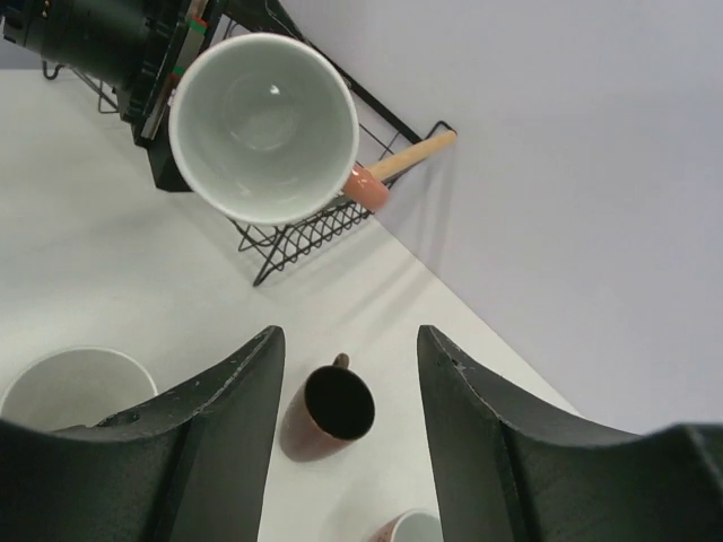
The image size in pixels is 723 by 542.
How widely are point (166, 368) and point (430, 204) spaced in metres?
0.44

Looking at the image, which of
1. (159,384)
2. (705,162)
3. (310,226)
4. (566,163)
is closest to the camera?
(159,384)

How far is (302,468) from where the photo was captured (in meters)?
0.41

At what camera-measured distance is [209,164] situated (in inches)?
8.49

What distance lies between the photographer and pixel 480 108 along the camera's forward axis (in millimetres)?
594

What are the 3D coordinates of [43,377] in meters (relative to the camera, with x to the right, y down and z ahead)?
(-0.194, 0.063, 0.267)

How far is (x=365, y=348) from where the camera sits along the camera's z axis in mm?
543

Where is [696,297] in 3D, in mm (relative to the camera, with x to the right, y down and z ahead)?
(414, 28, 541)

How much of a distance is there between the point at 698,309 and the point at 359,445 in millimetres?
451

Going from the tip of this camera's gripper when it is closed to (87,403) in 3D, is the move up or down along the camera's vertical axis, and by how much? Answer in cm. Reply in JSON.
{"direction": "down", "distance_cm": 7.1}

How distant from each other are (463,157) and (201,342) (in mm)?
429

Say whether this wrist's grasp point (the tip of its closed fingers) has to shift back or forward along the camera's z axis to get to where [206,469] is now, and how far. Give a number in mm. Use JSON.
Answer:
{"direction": "back", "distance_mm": 78}

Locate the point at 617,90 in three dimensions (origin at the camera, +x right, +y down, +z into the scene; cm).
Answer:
(29.6, -21.3, 50.6)

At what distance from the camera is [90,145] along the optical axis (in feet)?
1.73

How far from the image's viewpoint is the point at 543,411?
0.262ft

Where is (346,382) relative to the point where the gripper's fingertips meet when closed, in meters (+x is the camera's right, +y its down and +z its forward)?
(-0.010, 0.076, 0.249)

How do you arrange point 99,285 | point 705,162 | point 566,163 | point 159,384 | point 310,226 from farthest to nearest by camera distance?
point 310,226
point 566,163
point 705,162
point 99,285
point 159,384

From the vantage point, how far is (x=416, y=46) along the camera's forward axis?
607 mm

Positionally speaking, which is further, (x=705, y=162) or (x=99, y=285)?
(x=705, y=162)

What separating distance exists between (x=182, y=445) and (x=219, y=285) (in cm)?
45.2

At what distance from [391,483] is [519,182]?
0.41m

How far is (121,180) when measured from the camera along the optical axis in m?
0.52

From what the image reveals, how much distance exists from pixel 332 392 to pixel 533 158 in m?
0.41

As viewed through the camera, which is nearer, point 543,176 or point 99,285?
point 99,285

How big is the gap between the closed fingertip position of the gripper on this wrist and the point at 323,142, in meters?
0.11

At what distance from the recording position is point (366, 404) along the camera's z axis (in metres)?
0.39

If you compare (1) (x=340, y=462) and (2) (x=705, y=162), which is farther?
(2) (x=705, y=162)
